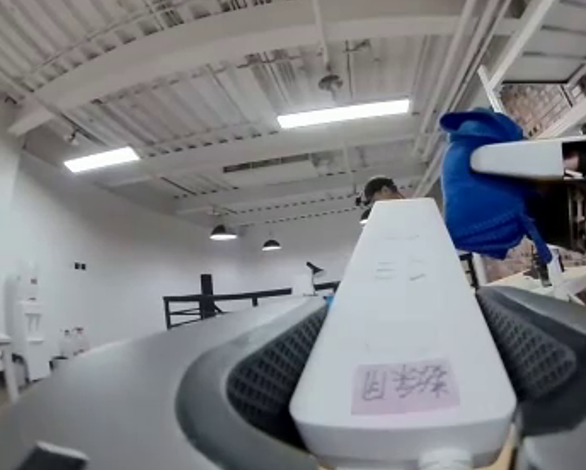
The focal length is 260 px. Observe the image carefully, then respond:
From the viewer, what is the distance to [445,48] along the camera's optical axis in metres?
1.639

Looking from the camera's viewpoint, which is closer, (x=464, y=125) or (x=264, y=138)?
(x=464, y=125)

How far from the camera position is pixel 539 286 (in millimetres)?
1011

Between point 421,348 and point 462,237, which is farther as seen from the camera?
point 462,237

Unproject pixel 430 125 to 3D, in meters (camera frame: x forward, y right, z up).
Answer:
(2.741, 1.692, 1.383)

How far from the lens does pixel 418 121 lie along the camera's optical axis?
2.778m

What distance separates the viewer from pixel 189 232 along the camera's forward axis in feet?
17.530

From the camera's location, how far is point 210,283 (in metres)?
4.167

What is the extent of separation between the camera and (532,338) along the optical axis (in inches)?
2.21

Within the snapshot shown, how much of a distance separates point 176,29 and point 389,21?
5.234ft

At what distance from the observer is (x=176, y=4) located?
147.1 cm

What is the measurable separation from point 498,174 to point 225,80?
2727 millimetres

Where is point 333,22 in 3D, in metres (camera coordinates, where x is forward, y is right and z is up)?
(1.305, 0.154, 1.337)

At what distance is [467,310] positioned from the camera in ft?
0.273

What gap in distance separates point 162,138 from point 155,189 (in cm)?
161.6

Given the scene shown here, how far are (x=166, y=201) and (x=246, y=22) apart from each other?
401.0 centimetres

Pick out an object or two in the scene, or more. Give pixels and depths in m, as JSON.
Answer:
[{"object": "power strip", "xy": [401, 334], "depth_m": 0.086}]

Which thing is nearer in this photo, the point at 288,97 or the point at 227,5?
the point at 227,5
